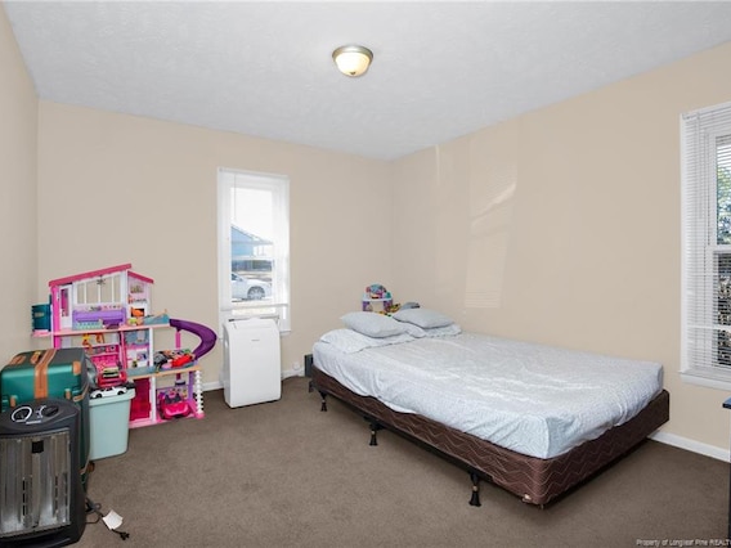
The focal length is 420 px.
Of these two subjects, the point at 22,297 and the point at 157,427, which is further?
the point at 157,427

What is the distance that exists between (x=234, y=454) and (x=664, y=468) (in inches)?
107

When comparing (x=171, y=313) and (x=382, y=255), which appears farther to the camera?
(x=382, y=255)

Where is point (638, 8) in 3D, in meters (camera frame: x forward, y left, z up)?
(2.27, -1.48, 1.44)

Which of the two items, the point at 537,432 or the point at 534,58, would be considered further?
the point at 534,58

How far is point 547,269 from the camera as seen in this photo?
364 cm

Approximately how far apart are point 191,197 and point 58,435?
8.64ft

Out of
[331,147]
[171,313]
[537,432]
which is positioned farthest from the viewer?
[331,147]

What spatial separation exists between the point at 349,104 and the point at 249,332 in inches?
86.3

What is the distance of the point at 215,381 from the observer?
13.9 feet

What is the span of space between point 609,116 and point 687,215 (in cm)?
95

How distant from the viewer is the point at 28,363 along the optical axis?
222 centimetres

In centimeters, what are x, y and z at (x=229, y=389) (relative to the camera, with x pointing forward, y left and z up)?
(370, 120, -102)

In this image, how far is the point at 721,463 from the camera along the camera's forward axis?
2.63 metres

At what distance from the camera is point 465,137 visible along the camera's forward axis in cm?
438

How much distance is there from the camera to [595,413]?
2.14 meters

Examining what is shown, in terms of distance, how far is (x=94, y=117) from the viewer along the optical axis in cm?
360

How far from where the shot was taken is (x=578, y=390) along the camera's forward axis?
2.35 metres

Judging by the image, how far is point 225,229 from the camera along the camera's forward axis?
431 centimetres

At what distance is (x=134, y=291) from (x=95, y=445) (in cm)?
136

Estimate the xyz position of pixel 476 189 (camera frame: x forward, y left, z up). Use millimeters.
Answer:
(4253, -1130, 856)

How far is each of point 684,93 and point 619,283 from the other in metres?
1.36

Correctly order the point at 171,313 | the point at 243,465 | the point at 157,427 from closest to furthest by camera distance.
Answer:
the point at 243,465, the point at 157,427, the point at 171,313
